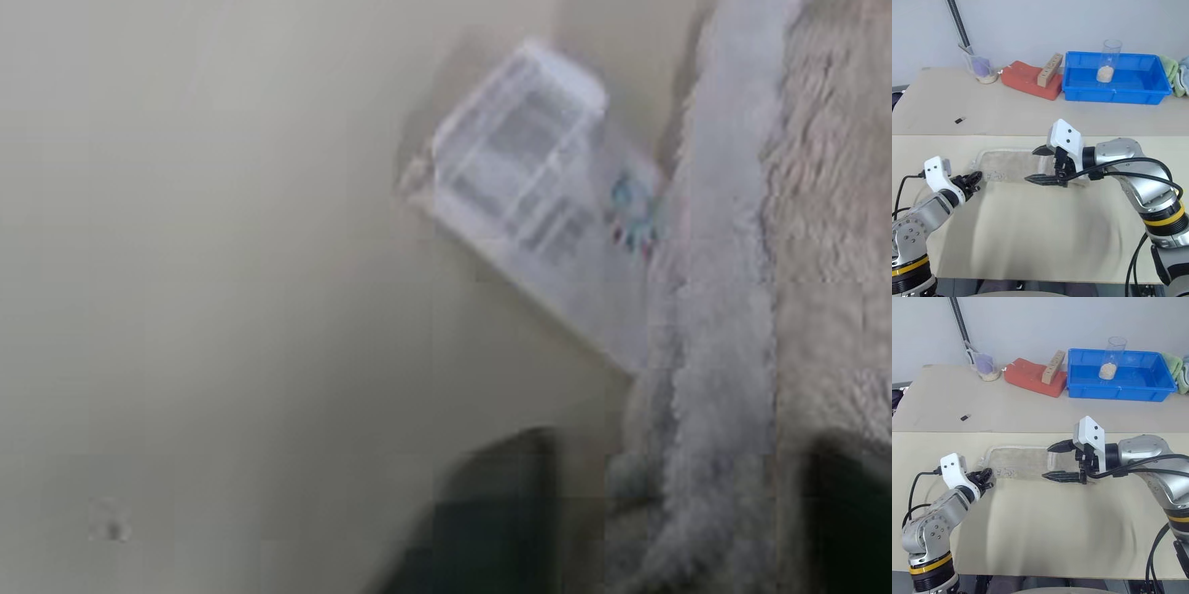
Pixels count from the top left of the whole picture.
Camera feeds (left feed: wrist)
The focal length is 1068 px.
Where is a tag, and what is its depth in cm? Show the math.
Pixel: (535, 197)
Edge pixels: (459, 103), (647, 259)
Size in pixels = sqrt((647 - 459)^2 + (259 - 103)^2) = 244 px
Physical size ≈ 2.8 cm
Depth = focal length * physical size / size in pixels = 1068 * 2.8 / 244 = 12.3 cm
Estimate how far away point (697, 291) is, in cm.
11.5
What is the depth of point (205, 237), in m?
0.104
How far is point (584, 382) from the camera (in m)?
0.110
